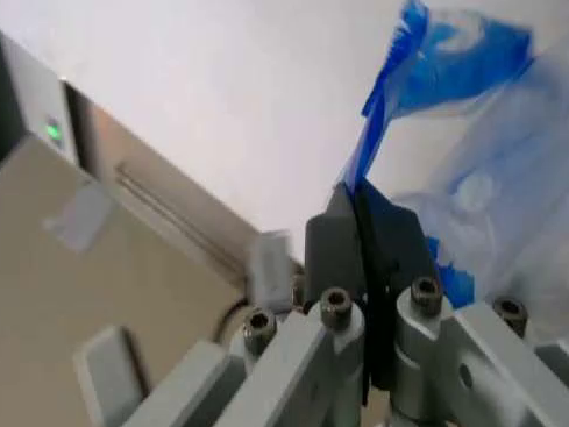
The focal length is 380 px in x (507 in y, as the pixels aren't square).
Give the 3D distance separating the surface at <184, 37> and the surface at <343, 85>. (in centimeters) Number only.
27.8
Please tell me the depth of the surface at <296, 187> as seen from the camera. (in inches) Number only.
28.7
